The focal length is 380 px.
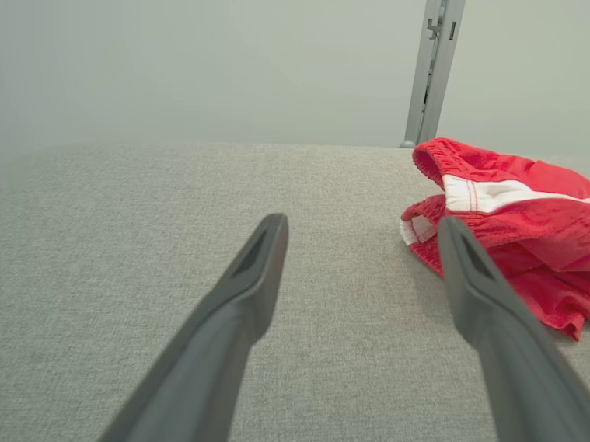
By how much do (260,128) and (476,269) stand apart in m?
0.80

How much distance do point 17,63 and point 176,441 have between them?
95.9 centimetres

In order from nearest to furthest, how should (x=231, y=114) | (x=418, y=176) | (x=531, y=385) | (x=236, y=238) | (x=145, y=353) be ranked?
(x=531, y=385) → (x=145, y=353) → (x=236, y=238) → (x=418, y=176) → (x=231, y=114)

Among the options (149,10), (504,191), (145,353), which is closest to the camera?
(504,191)

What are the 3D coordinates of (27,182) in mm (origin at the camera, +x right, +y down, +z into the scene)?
(-267, -40, 415)

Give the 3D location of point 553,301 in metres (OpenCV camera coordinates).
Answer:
(0.172, 0.054, 0.232)

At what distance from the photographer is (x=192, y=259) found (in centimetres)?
30.0

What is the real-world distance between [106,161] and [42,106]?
20.83 inches

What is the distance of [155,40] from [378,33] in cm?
43.5

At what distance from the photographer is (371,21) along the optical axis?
0.71 m

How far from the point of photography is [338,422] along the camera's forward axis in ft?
0.66

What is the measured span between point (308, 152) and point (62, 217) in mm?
261

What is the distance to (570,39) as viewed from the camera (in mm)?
701

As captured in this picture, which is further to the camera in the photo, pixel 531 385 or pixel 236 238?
pixel 236 238

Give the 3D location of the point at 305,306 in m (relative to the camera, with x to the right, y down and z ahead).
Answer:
(0.008, 0.057, 0.259)

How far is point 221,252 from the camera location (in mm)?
304

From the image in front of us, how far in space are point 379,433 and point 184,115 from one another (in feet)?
2.55

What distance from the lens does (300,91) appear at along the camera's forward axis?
0.80 meters

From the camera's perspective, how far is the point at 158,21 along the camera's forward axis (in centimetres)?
73.7

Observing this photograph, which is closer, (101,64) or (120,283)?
(120,283)

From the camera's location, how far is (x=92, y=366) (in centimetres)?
23.2

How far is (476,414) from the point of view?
0.656 ft
